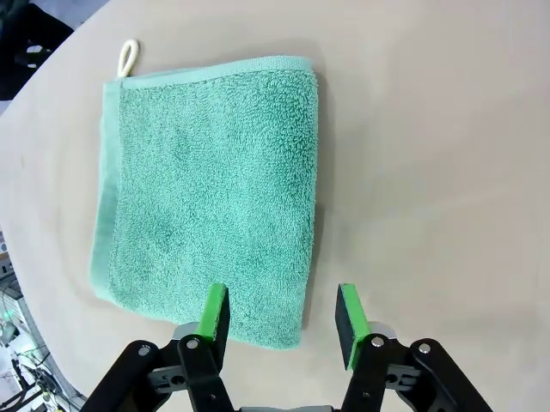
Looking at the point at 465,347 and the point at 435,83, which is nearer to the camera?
the point at 435,83

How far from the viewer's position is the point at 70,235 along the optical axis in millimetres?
321

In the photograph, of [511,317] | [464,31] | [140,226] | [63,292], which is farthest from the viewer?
[63,292]

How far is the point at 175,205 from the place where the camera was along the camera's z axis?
0.674 ft

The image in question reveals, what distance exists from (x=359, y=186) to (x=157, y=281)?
16.1cm

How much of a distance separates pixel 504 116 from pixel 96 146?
31.3 centimetres

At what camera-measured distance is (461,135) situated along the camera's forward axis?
0.137m

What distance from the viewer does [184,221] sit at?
0.675 ft

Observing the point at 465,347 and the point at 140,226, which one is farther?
the point at 140,226

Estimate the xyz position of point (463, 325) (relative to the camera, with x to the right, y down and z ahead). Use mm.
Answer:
(117, 70, 162)

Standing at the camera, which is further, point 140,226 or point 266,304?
point 140,226

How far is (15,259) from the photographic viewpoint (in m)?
0.476

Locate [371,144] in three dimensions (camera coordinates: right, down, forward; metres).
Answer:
(0.051, -0.037, 0.159)

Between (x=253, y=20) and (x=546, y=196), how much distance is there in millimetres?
197

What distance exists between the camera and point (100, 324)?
35.5cm

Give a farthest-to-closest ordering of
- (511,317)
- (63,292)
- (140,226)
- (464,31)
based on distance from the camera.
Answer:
1. (63,292)
2. (140,226)
3. (511,317)
4. (464,31)

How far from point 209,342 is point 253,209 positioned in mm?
93

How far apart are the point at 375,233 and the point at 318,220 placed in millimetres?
34

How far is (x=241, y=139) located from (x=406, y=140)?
8.9cm

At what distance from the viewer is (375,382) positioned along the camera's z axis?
0.260ft

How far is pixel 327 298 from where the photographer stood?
0.197 metres

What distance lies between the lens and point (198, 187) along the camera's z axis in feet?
0.637

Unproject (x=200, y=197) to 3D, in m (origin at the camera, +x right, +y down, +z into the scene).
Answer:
(-0.049, -0.010, 0.196)
